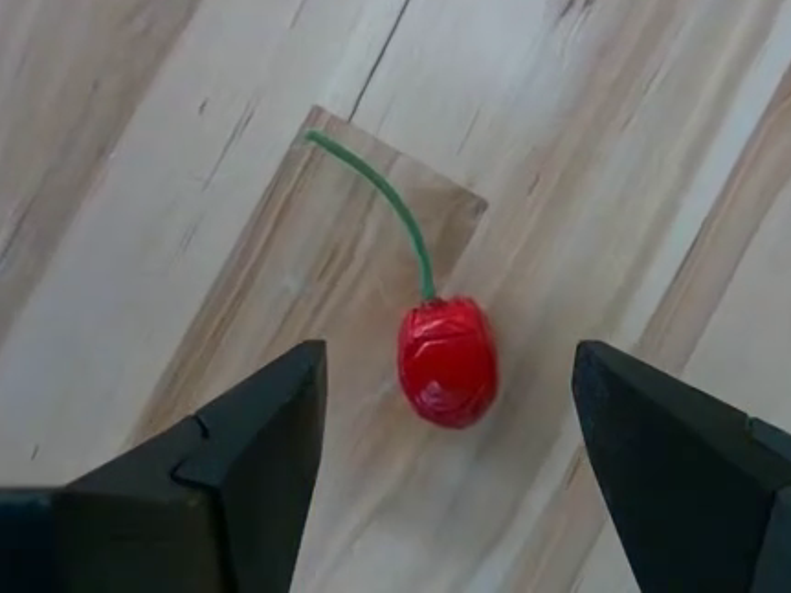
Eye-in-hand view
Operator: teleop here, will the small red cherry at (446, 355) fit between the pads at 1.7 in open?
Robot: Yes
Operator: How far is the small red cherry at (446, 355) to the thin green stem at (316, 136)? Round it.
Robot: Around 2 in
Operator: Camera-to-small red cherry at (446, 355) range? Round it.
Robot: Around 5 in
